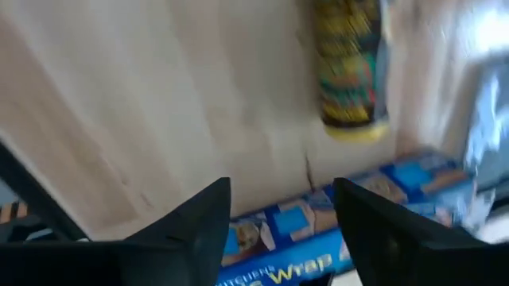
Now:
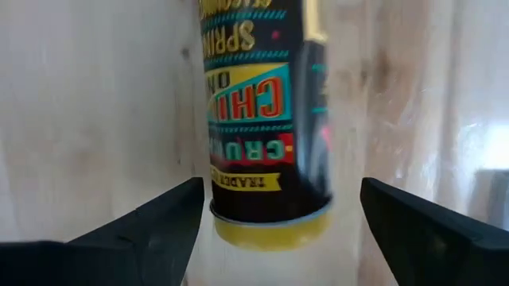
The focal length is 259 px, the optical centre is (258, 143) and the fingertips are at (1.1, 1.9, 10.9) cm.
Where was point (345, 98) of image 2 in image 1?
[393, 38]
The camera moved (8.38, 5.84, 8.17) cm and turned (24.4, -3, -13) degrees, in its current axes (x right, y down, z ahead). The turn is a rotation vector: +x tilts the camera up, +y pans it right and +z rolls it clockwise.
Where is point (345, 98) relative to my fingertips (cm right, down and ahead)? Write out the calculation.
Match in image 1: (393, 38)
Lens distortion: small
Corrected for the turn = (393, 38) rotated by (-24.4, 3, 13) degrees = (411, 185)
Parallax in y = 185 - 98 = 87 px
Pixels from centre = 185 - 143 = 42 px
Depth = (focal length * move down - pixels from centre * move ahead) / parallax = (259 * 5.84 - 42 * 8.17) / 87 = (1512.56 - 343.14) / 87 = 1169.42 / 87 = 13.4 cm
Right of the camera = (x - centre x) * depth / focal length = (345 - 258) * 13.4 / 259 = 4.5 cm
Down from the camera = (y - centre y) * depth / focal length = (98 - 143) * 13.4 / 259 = -2.3 cm
From the fingertips = (right, down, depth) - fingertips = (4.5, -2.3, 13.4) - (1.1, 1.9, 10.9) = (3.4, -4.2, 2.5) cm
Between the fingers? no
